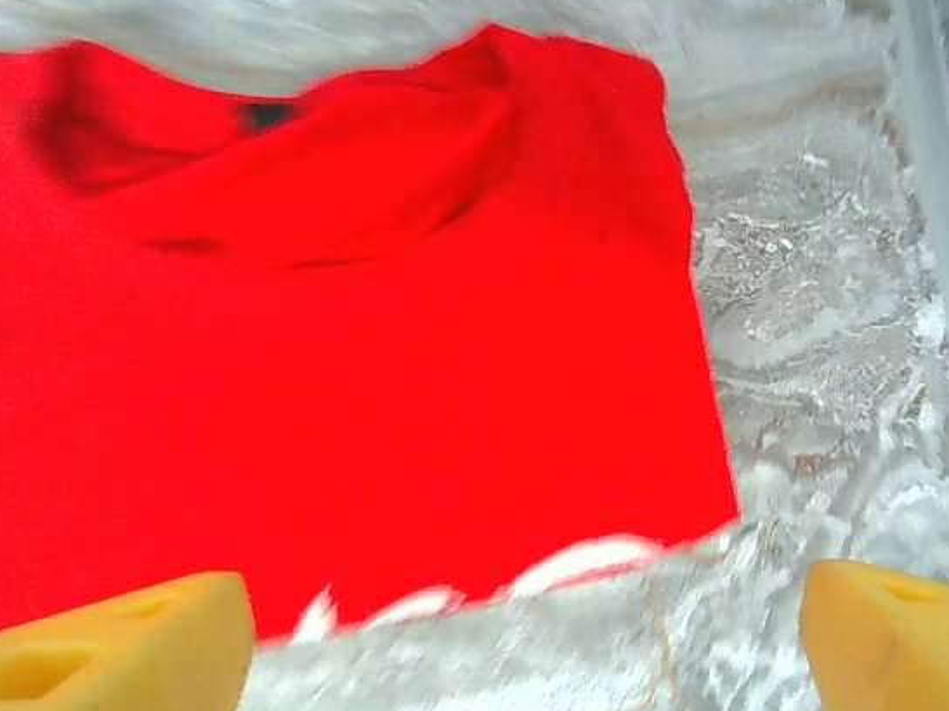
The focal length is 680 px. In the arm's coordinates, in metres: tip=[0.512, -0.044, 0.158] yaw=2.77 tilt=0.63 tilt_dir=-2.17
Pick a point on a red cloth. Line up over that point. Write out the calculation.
Red cloth: at (370, 349)
Going straight down, the gripper lands at: (461, 526)
Offset right in the image ≈ -0.027 m
Offset up in the image ≈ 0.053 m
Image right, in the arm's axes = (cos(yaw), sin(yaw)) = (cos(2.77), sin(2.77)) = (-0.932, 0.363)
Image up, in the arm's axes = (-sin(yaw), cos(yaw)) = (-0.363, -0.932)
Move = offset right × image right + offset up × image up = -0.027 × (-0.932, 0.363) + 0.053 × (-0.363, -0.932) = (0.006, -0.059) m
Goal = tip + move = (0.512, -0.044) + (0.006, -0.059) = (0.518, -0.103) m
Length of the move = √(0.006² + (-0.059)²) = 0.059 m
Lined up already (within 0.02 m)? 0.059 ≥ 0.02, so no
